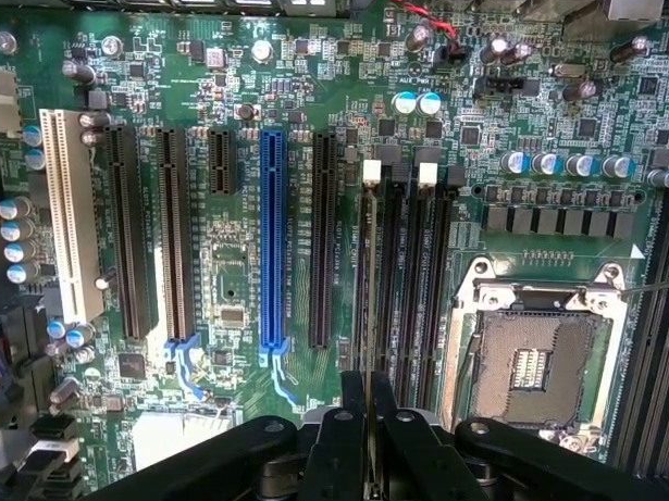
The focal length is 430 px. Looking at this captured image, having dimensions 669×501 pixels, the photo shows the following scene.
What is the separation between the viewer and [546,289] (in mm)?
178

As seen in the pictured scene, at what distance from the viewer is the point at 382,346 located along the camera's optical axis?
0.625 ft

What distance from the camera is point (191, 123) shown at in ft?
0.563

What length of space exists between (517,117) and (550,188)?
0.032 m

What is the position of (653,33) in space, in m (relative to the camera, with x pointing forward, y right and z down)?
(0.161, 0.120, -0.082)

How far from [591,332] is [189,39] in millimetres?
207

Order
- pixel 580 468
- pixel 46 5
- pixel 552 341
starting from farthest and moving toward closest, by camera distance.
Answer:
pixel 552 341 > pixel 46 5 > pixel 580 468

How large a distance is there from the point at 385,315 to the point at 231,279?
69 mm

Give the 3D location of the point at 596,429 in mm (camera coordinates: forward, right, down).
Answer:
(200, 124, 85)

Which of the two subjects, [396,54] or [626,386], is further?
[626,386]

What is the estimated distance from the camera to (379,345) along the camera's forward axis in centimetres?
19.0

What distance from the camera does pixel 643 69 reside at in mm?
164

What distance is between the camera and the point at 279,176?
6.56 inches

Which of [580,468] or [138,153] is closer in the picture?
[580,468]

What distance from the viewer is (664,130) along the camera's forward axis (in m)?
0.168

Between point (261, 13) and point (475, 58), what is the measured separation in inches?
3.32

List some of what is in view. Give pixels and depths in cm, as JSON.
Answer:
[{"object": "motherboard", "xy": [245, 282], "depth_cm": 18.7}]

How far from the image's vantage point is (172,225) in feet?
0.572
